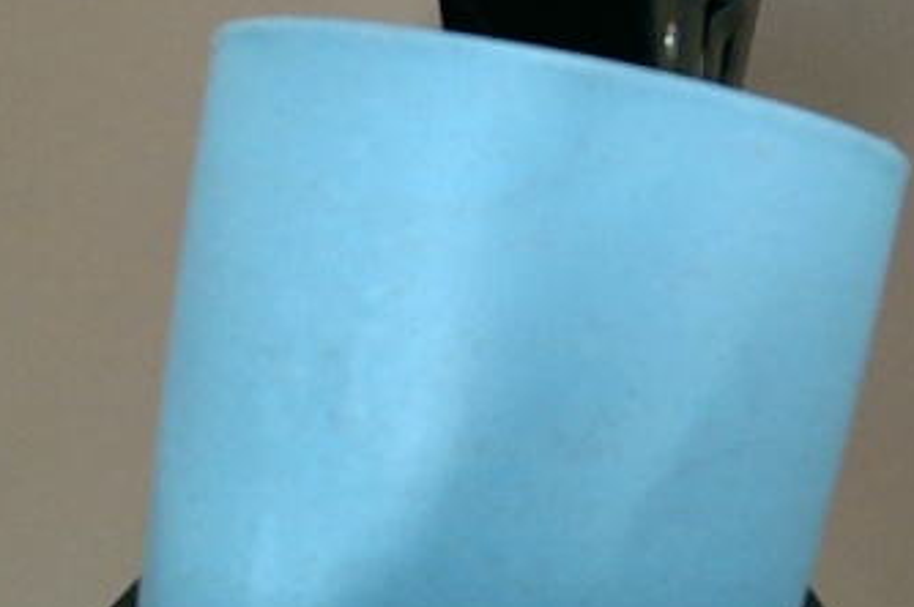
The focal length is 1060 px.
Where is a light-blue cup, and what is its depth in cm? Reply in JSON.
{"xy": [526, 310], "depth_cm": 8.7}
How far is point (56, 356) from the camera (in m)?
0.46
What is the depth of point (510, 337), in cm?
8.7
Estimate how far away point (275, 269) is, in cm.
9.2
